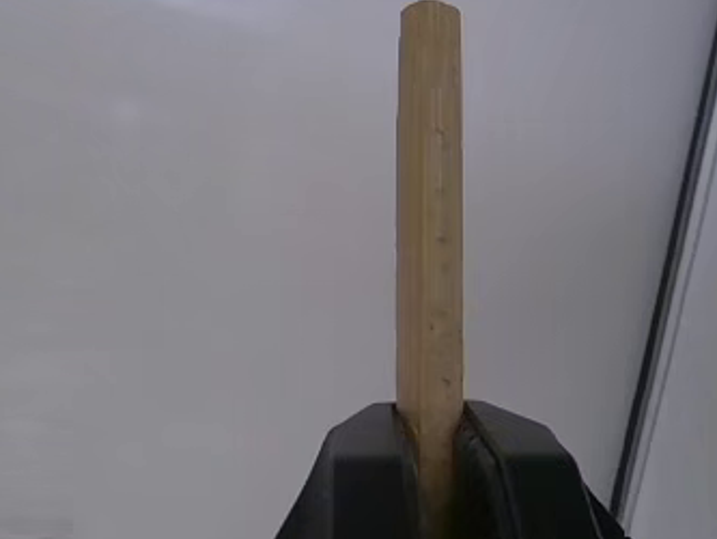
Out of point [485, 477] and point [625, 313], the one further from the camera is point [625, 313].
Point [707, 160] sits 80.6 cm from the camera.
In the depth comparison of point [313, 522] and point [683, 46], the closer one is point [313, 522].
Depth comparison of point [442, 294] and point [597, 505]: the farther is point [442, 294].
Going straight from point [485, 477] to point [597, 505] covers 1.0 cm.
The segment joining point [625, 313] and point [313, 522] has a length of 78.9 cm.
